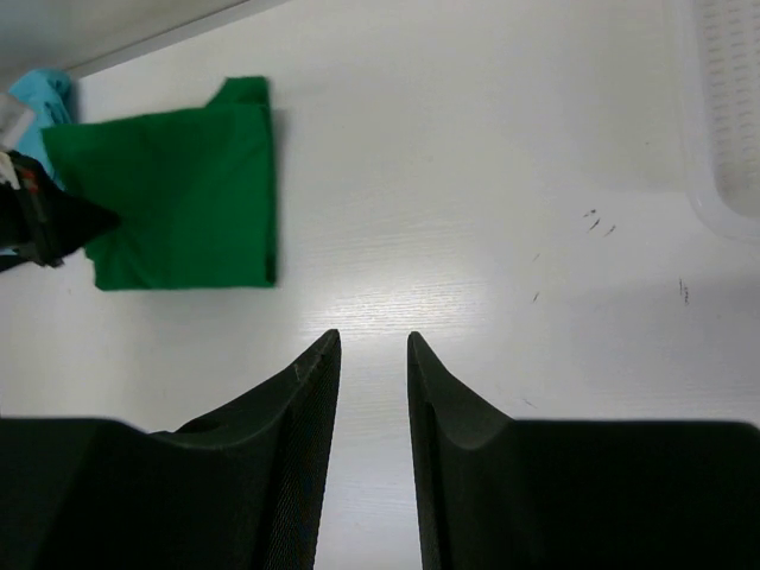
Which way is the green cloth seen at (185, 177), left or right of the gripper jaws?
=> Left
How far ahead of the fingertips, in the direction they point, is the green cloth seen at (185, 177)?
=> 0.320 metres
